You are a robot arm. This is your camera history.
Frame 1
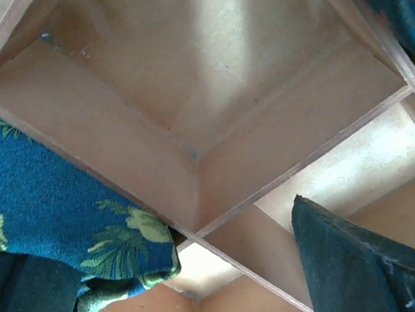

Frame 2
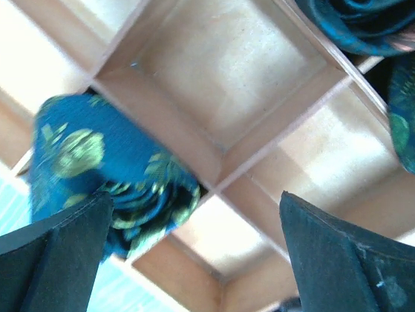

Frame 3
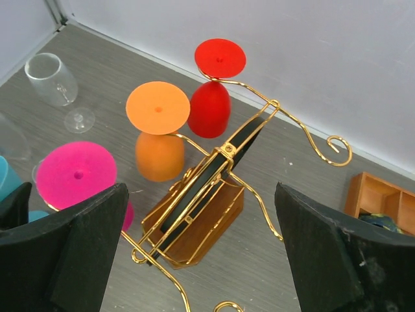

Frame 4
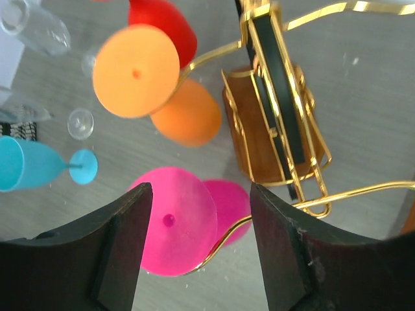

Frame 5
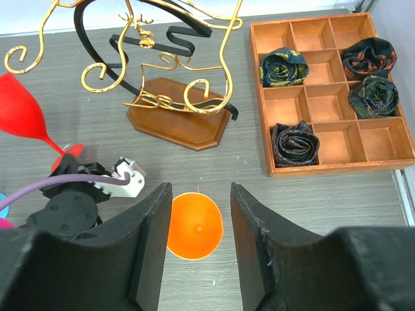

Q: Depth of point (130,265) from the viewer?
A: It's about 6.8cm away.
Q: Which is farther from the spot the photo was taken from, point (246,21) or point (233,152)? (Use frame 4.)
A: Point (233,152) is more distant.
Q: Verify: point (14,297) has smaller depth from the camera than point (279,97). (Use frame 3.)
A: yes
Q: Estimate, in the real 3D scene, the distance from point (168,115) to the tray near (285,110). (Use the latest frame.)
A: My estimate is 25.0cm.
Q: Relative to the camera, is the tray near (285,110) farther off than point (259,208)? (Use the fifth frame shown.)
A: yes
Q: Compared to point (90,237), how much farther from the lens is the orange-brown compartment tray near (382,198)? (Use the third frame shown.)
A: 47.8cm farther.
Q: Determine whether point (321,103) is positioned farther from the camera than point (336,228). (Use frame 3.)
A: yes
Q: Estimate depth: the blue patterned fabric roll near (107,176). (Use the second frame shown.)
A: I'd say 12.4cm.
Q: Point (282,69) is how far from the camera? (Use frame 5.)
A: 53.6cm or so.
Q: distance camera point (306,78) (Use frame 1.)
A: Depth: 13.1cm.
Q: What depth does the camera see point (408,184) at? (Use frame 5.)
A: I'd estimate 47.7cm.
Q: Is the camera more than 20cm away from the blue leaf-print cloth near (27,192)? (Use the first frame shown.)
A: no
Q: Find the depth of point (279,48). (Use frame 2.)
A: Approximately 16.1cm.
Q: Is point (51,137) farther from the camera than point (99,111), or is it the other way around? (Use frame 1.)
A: Point (99,111) is the farther one.
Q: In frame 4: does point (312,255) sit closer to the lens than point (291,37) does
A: yes
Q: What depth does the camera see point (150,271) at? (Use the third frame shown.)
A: Depth: 48.3cm.
